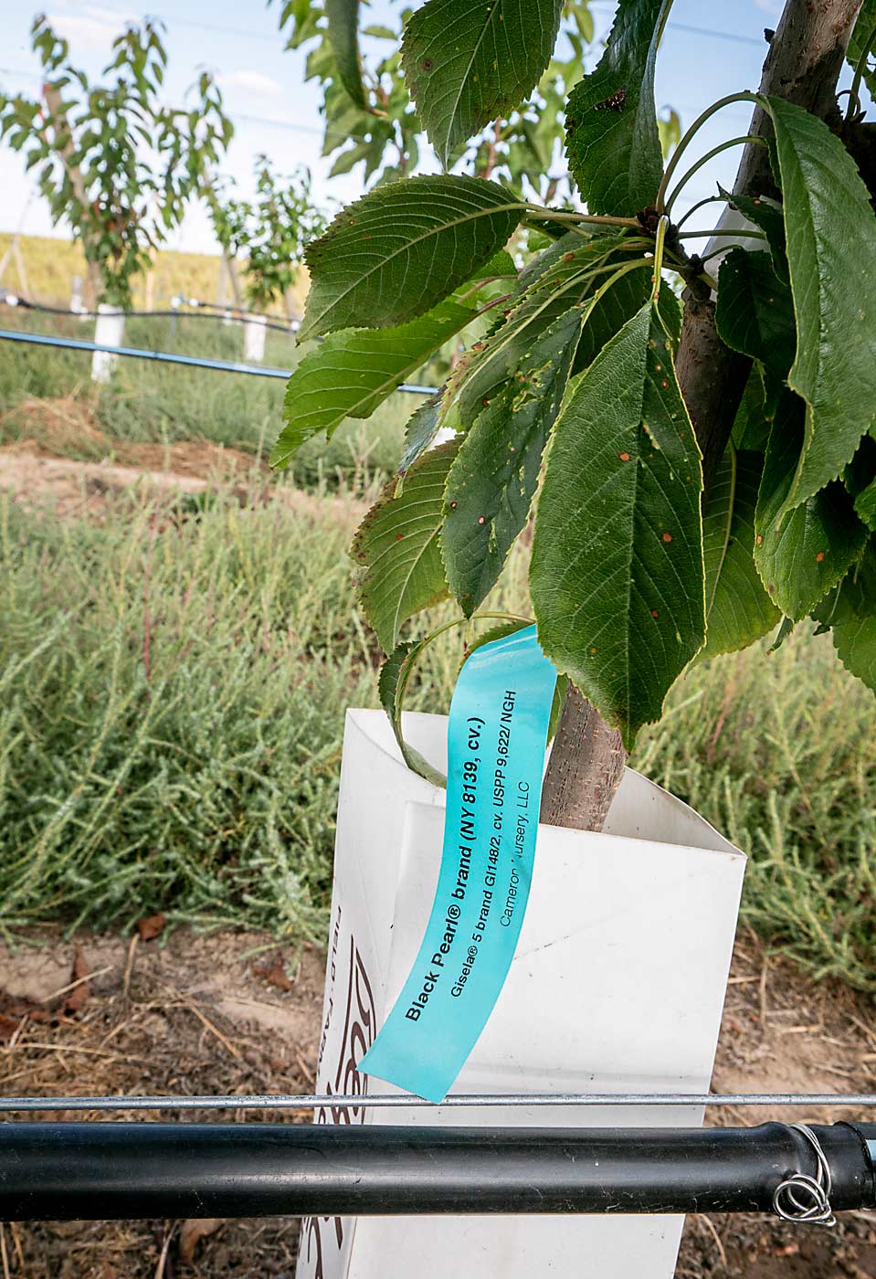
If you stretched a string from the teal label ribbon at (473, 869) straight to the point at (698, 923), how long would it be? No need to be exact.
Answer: approximately 80 millimeters
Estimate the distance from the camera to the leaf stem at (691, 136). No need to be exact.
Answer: approximately 427 millimeters
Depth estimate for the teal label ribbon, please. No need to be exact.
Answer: approximately 447 millimeters
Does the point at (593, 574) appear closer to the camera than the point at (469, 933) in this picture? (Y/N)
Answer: Y
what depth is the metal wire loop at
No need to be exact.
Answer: approximately 430 millimeters
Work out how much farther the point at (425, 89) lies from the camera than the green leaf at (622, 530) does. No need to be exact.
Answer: approximately 58 millimeters
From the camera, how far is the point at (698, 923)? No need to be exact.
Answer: approximately 467 millimeters
